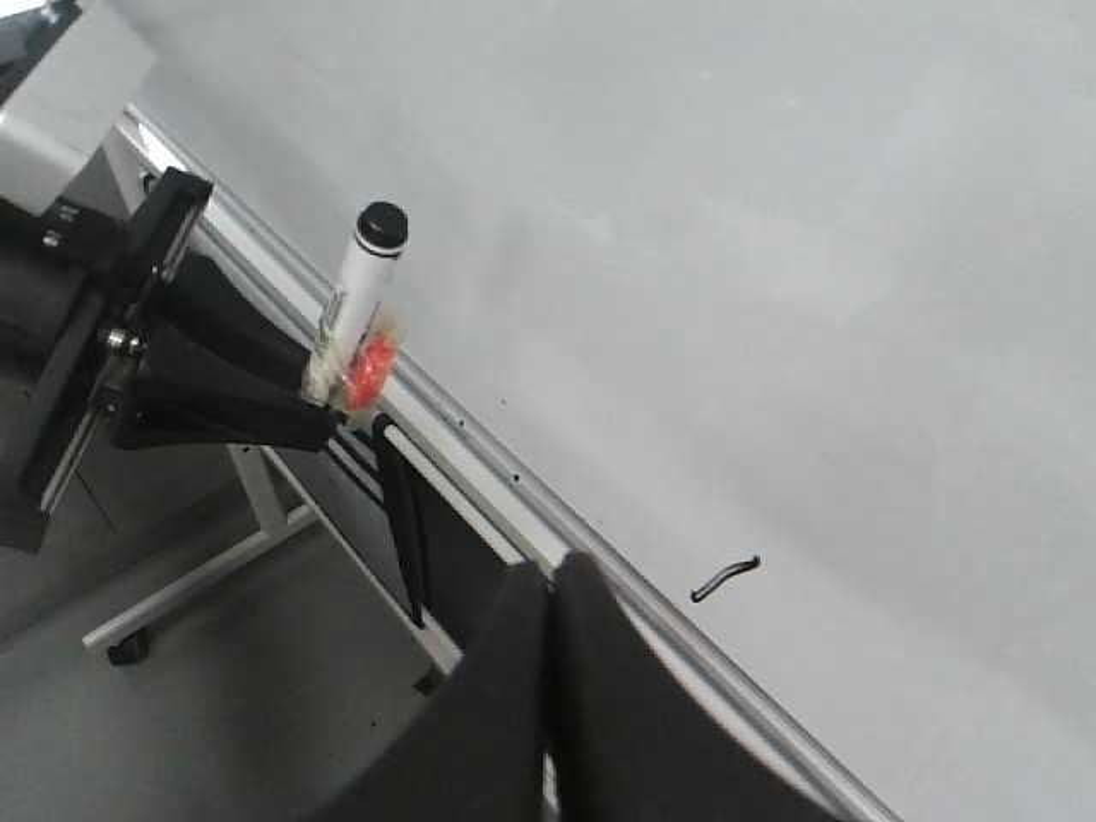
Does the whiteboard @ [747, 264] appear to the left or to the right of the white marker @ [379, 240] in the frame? right
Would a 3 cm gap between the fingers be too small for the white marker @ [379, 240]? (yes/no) no
